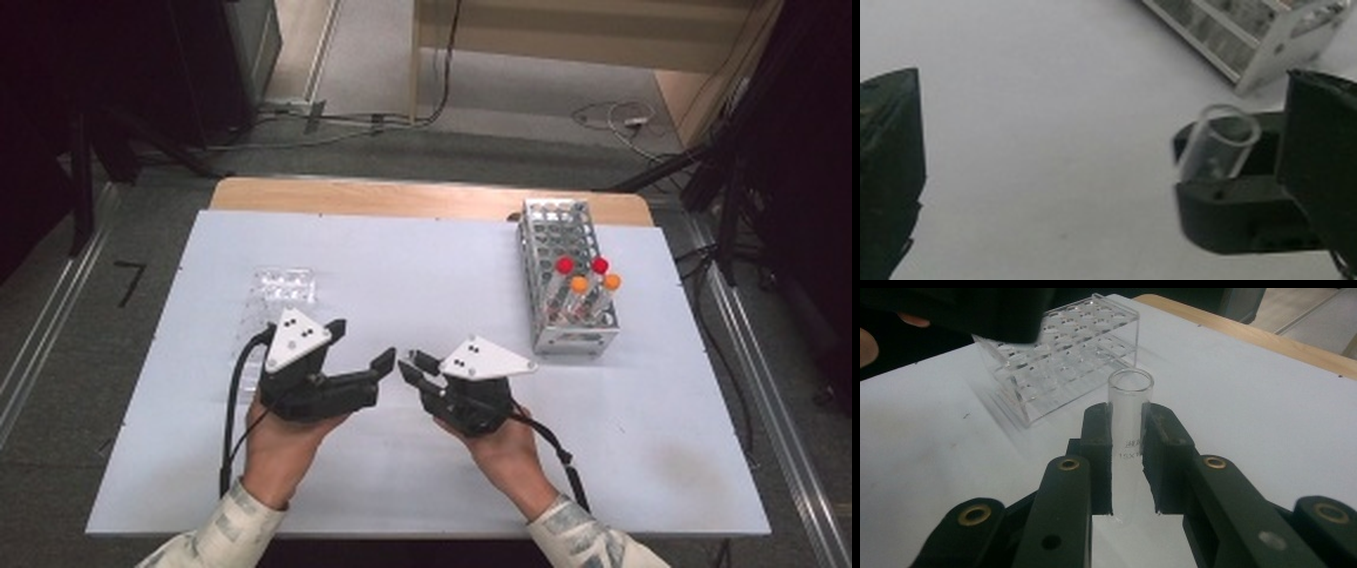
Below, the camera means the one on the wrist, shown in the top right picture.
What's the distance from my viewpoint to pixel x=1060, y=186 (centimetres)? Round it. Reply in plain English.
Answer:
Pixel x=1060, y=186 appears at a camera distance of 28 centimetres.
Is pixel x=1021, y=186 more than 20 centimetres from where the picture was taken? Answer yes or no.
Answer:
Yes
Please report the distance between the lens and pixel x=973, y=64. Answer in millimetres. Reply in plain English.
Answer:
The camera sees pixel x=973, y=64 at a depth of 328 millimetres.
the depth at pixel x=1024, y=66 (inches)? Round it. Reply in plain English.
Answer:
Pixel x=1024, y=66 is at a depth of 13 inches.
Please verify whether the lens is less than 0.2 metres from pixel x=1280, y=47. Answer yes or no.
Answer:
No
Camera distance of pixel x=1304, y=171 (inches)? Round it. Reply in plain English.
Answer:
The range from the camera to pixel x=1304, y=171 is 4 inches.
